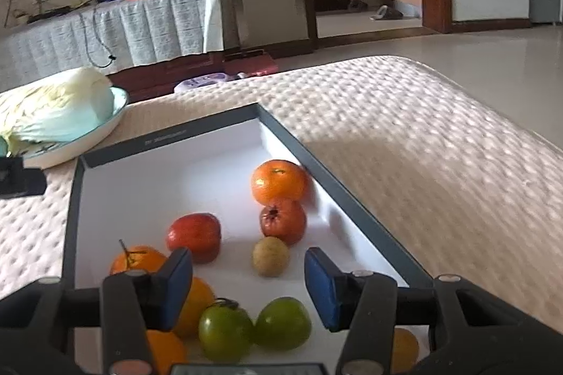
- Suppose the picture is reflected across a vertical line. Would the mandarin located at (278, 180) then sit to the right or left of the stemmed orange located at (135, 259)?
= left
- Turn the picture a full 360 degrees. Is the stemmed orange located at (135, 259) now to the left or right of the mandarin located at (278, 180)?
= left
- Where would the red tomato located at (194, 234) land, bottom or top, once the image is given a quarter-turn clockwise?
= top
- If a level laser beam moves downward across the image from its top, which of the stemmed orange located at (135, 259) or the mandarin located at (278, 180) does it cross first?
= the mandarin
